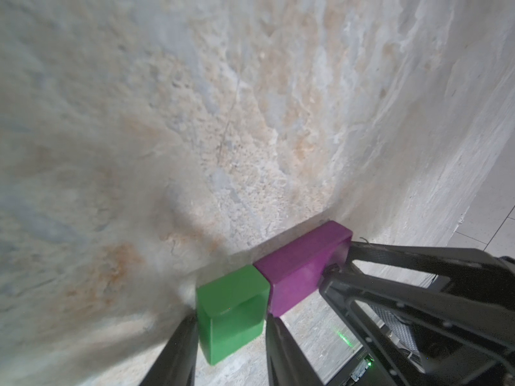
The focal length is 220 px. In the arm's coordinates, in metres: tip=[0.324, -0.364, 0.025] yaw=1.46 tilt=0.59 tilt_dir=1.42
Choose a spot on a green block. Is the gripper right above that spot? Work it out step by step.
Green block: at (232, 299)
Spot straight below the gripper: (233, 324)
Gap right in the image ≈ -0.001 m
Gap up in the image ≈ 0.018 m
Image right, in the arm's axes = (cos(yaw), sin(yaw)) = (cos(1.46), sin(1.46)) = (0.111, 0.994)
Image up, in the arm's axes = (-sin(yaw), cos(yaw)) = (-0.994, 0.111)
Move = gap right · image right + gap up · image up = -0.001 · (0.111, 0.994) + 0.018 · (-0.994, 0.111) = (-0.018, 0.001) m
New position = tip + move = (0.324, -0.364) + (-0.018, 0.001) = (0.306, -0.363) m
Length of the move = √((-0.018)² + 0.001²) = 0.018 m
Lined up (within 0.02 m)? 0.018 < 0.02, so yes
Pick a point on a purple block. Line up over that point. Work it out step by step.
Purple block: at (292, 267)
Spot straight below the gripper: (233, 324)
Gap right in the image ≈ 0.030 m
Gap up in the image ≈ 0.017 m
Image right, in the arm's axes = (cos(yaw), sin(yaw)) = (cos(1.46), sin(1.46)) = (0.111, 0.994)
Image up, in the arm's axes = (-sin(yaw), cos(yaw)) = (-0.994, 0.111)
Move = gap right · image right + gap up · image up = 0.030 · (0.111, 0.994) + 0.017 · (-0.994, 0.111) = (-0.014, 0.032) m
New position = tip + move = (0.324, -0.364) + (-0.014, 0.032) = (0.310, -0.332) m
Length of the move = √((-0.014)² + 0.032²) = 0.035 m
Lined up before the move (within 0.02 m)? 0.035 ≥ 0.02, so no
